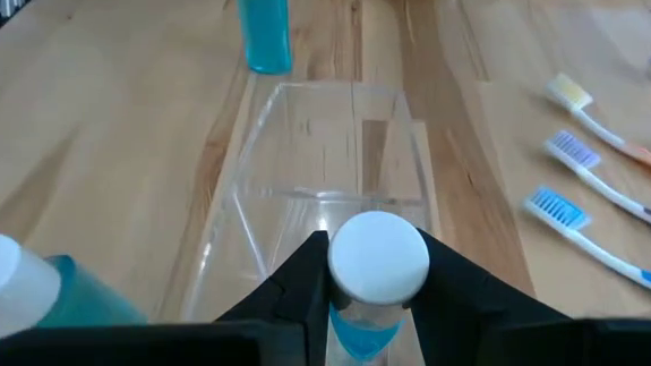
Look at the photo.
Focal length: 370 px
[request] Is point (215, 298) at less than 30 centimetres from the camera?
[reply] Yes
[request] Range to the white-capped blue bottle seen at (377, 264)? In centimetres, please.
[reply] The depth is 8.2 centimetres.
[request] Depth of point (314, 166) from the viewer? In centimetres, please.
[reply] Around 23.1 centimetres.
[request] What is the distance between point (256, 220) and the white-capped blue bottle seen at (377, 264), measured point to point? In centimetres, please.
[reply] It comes to 13.5 centimetres.
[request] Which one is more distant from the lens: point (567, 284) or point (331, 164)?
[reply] Farther: point (331, 164)
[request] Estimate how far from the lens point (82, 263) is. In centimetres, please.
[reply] It's roughly 19.3 centimetres from the lens.
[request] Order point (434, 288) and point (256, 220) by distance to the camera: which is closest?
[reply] I'd say point (434, 288).
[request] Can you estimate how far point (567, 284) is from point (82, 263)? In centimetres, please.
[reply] About 25.0 centimetres apart.
